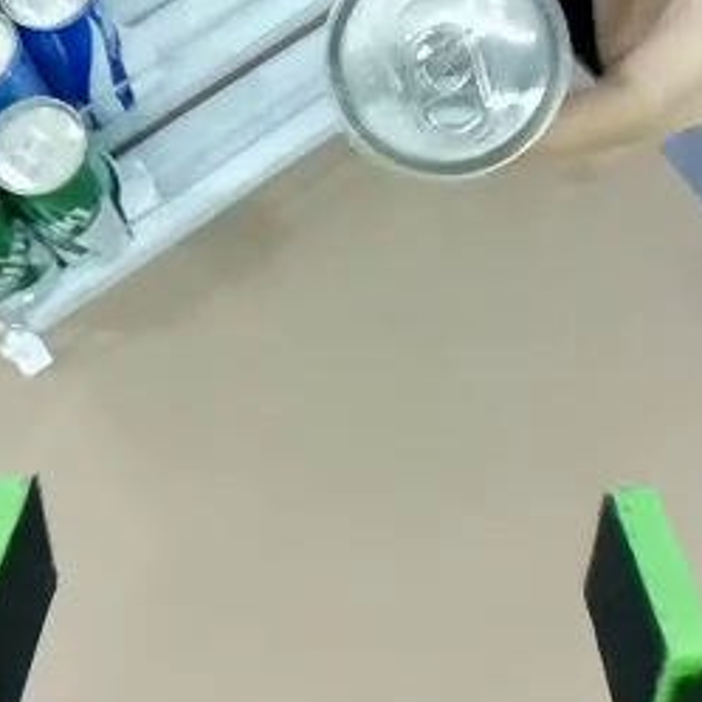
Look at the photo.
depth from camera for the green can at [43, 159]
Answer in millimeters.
about 483 mm
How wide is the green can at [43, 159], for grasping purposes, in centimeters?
about 5.1 cm
